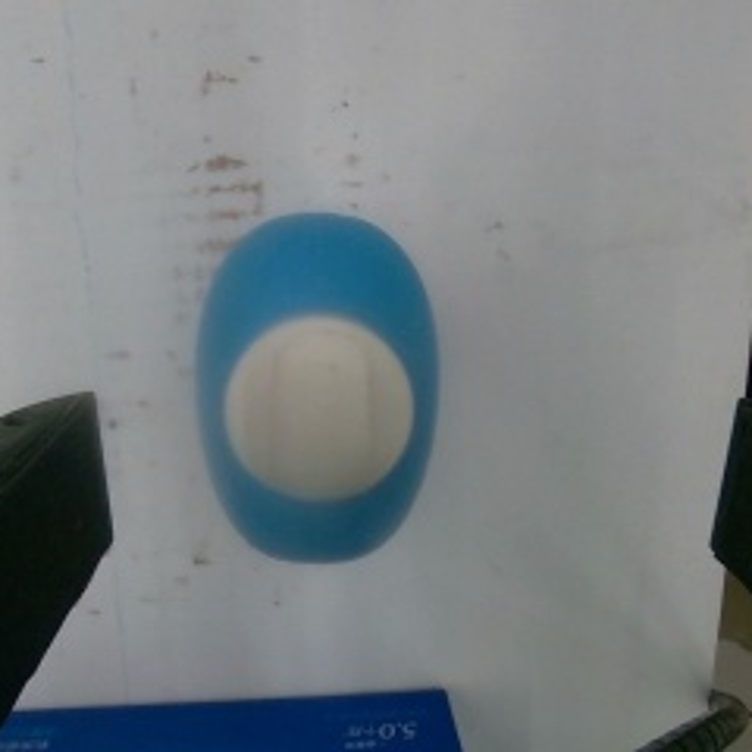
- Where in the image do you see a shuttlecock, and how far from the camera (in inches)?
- I don't see any shuttlecock in this image.
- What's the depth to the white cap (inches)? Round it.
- It's 4 in away.
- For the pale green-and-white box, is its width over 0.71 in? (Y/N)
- I can't find the pale green-and-white box in this picture.
